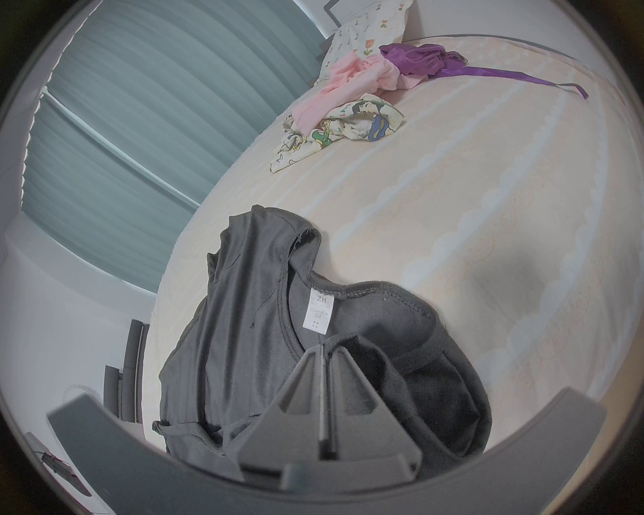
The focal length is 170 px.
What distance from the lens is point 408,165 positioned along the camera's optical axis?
6.19 inches

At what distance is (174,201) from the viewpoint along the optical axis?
126.4 cm

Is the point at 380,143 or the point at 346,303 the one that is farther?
the point at 380,143

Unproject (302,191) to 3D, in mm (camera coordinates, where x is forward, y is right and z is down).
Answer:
(251, -29, -99)

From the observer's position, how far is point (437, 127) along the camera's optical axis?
154 mm

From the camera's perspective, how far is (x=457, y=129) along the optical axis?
0.14 metres

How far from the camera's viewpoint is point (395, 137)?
0.615 feet

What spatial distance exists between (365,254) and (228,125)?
1584mm

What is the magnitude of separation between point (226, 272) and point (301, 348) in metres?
0.20

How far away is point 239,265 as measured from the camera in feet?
0.74

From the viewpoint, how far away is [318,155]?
0.28 metres

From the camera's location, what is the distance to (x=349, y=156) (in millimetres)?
225

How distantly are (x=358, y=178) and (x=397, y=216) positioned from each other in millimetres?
80

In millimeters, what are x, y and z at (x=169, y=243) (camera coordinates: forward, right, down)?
(1507, -1644, -149)

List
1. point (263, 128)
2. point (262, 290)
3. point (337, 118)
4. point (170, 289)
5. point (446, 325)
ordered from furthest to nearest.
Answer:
point (263, 128)
point (170, 289)
point (337, 118)
point (262, 290)
point (446, 325)

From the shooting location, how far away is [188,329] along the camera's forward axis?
0.951ft

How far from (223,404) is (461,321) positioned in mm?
255

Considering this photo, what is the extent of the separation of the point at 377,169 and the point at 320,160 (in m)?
0.12

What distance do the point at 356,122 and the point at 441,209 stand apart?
0.588 feet

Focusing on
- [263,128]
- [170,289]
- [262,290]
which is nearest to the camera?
[262,290]

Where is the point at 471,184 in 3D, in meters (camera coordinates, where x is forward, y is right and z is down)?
(0.110, 0.125, -0.061)

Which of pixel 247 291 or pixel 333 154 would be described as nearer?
pixel 247 291

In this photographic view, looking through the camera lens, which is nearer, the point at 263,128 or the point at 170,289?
the point at 170,289
